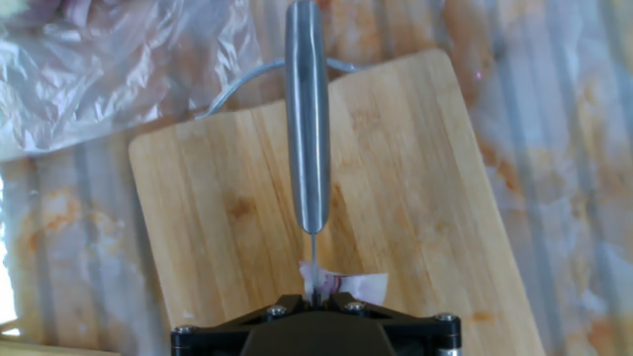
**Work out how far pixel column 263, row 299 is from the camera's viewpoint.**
12 inches

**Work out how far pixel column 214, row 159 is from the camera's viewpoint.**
12 inches

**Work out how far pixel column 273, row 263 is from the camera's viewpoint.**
12 inches

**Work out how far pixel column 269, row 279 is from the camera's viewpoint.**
12 inches

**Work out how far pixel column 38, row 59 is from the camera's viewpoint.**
13 inches

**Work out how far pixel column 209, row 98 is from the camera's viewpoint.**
13 inches

